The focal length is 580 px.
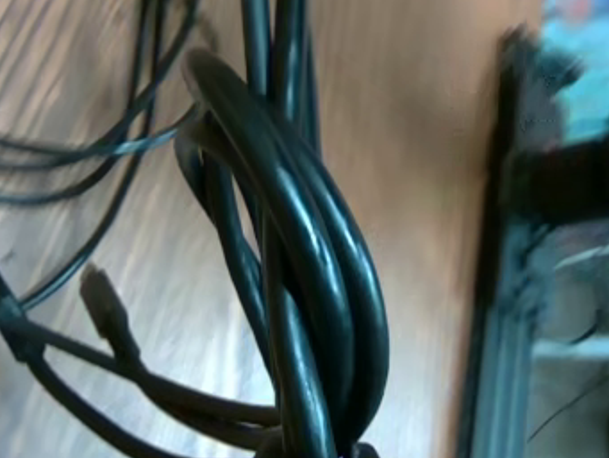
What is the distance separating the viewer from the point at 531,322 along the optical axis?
0.447 metres

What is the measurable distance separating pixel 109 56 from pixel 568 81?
41.5 centimetres

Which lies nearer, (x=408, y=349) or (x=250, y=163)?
(x=250, y=163)

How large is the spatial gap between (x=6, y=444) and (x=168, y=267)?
4.16 inches

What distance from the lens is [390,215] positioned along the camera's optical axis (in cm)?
39.8

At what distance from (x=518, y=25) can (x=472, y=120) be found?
0.369ft

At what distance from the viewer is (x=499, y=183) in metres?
0.480

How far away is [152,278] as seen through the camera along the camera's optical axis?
29.2 centimetres

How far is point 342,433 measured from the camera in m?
0.088

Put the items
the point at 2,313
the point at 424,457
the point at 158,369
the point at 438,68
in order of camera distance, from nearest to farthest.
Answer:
the point at 2,313, the point at 158,369, the point at 424,457, the point at 438,68

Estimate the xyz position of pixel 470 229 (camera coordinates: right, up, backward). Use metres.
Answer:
(0.130, -0.001, -0.450)

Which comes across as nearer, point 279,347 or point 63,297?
point 279,347

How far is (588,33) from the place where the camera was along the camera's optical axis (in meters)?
1.068

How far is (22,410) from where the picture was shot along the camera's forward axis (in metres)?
0.248

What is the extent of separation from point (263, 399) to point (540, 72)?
37.2cm

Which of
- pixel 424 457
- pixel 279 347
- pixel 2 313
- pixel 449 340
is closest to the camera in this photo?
pixel 279 347

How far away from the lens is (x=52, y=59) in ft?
0.918

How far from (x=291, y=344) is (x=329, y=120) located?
12.10 inches

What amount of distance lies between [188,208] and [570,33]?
1.015 m

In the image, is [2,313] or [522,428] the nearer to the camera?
[2,313]

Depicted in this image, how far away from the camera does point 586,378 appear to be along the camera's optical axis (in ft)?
6.833

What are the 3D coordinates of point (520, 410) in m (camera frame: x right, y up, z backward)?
(0.164, -0.137, -0.426)

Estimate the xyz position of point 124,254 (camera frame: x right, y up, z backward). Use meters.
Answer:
(-0.087, -0.013, -0.285)
